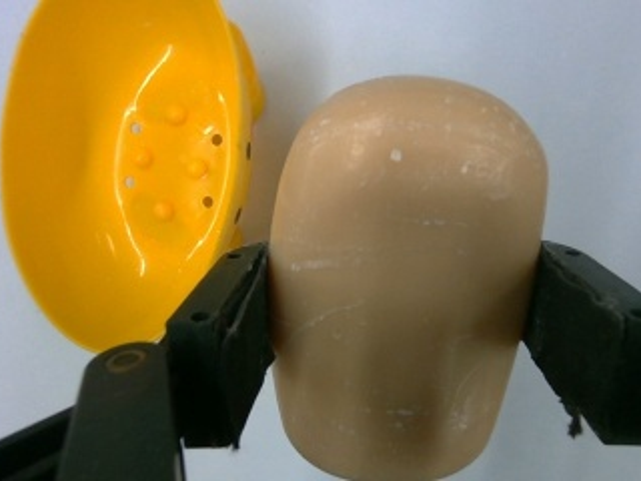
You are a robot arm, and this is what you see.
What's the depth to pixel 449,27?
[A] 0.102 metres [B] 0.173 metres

B

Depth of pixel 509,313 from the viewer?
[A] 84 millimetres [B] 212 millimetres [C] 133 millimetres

A

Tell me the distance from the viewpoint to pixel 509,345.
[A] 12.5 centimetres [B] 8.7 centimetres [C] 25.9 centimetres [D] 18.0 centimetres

B

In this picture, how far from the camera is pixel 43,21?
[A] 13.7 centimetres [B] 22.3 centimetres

A

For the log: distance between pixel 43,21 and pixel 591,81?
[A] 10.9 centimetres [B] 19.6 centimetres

B

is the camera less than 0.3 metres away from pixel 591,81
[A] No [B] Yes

B

